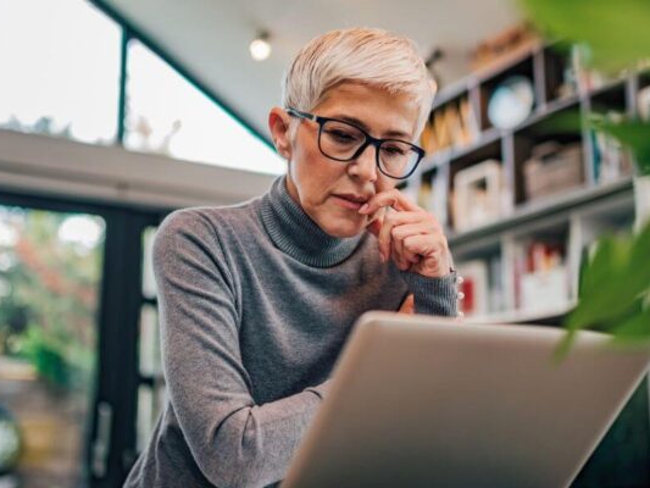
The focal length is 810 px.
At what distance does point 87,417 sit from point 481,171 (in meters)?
2.38

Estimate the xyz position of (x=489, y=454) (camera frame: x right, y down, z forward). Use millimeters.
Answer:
(141, 181, 690)

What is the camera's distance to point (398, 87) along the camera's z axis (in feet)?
3.60

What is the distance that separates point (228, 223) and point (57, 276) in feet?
11.1

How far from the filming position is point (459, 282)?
115cm

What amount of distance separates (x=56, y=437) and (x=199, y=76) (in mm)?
2240

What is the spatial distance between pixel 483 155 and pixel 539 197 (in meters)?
0.58

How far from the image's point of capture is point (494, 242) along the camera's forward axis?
3636 millimetres

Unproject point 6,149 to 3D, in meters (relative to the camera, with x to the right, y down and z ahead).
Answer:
(-1.62, -0.48, 4.15)

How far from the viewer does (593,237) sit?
309cm

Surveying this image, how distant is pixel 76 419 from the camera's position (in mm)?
4221

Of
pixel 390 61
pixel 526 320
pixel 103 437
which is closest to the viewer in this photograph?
pixel 390 61

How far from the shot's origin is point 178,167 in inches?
184

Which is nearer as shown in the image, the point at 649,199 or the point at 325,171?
the point at 325,171

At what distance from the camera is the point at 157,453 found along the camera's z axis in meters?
1.06

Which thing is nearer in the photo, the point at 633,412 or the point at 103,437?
the point at 633,412

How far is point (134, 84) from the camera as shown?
491 centimetres

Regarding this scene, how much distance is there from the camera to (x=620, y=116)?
1.11ft

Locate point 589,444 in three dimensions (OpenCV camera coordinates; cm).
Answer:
(25, 19, 75)

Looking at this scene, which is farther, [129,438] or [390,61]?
[129,438]

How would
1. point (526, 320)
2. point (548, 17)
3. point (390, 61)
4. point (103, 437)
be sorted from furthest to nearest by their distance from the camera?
point (103, 437) → point (526, 320) → point (390, 61) → point (548, 17)

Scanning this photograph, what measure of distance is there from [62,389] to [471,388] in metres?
3.94

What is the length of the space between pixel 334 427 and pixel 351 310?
1.94 feet
